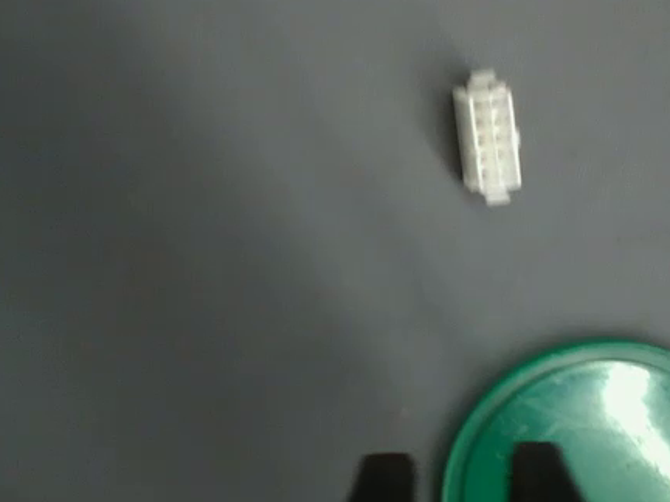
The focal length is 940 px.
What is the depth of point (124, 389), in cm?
24.5
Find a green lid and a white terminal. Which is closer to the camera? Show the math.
Green lid: pixel (647, 434), depth ≈ 25.2 cm
White terminal: pixel (486, 138), depth ≈ 21.5 cm
Compare the depths: 21.5 < 25.2
Closer: white terminal
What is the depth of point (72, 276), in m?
0.239
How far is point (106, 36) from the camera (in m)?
0.228
